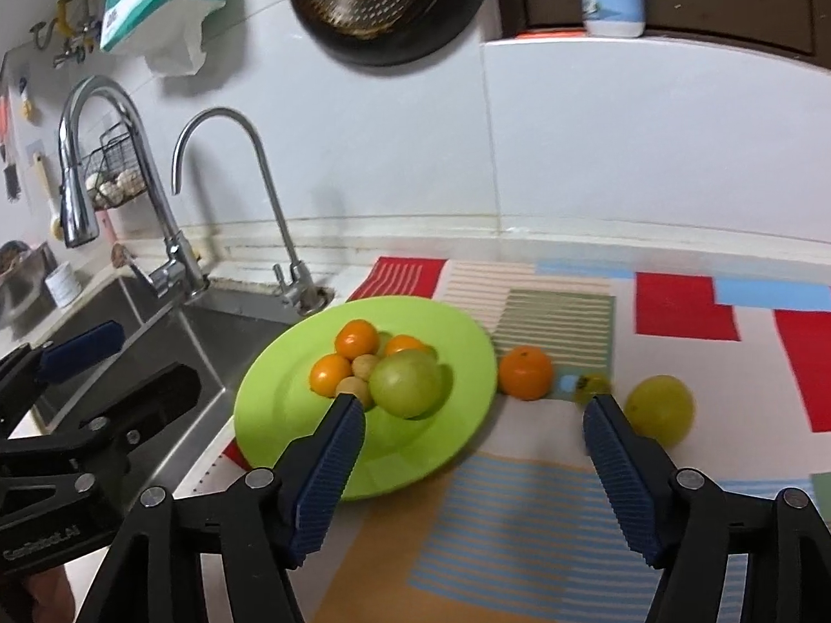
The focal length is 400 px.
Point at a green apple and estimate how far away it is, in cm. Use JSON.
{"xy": [405, 384], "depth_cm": 26.1}
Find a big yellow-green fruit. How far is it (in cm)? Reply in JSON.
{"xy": [660, 407], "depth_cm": 21.7}
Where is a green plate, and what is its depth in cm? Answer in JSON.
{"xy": [276, 407], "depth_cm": 29.0}
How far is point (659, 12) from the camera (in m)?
0.307
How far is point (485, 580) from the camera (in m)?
0.177
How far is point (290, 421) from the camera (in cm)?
28.2
